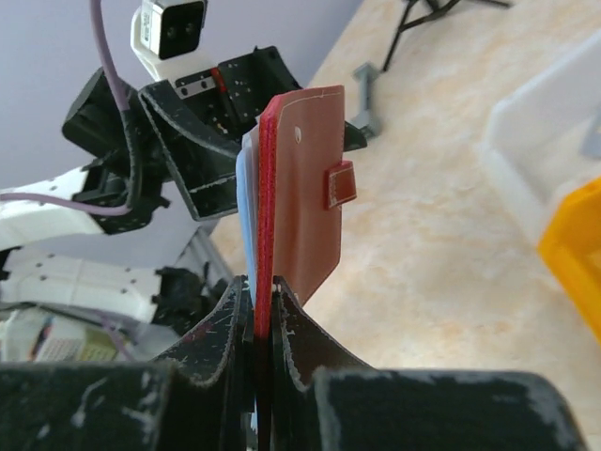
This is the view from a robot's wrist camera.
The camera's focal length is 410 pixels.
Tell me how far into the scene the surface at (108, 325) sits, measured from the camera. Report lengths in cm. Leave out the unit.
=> 90.2
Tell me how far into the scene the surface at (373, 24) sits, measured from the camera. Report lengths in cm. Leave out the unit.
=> 74.3
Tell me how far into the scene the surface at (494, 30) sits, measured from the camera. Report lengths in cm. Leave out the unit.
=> 52.8
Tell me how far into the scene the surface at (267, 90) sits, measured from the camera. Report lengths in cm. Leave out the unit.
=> 33.8
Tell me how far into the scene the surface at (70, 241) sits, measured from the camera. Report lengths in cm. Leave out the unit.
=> 78.5
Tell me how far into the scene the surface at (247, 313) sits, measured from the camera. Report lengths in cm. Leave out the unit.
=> 10.4
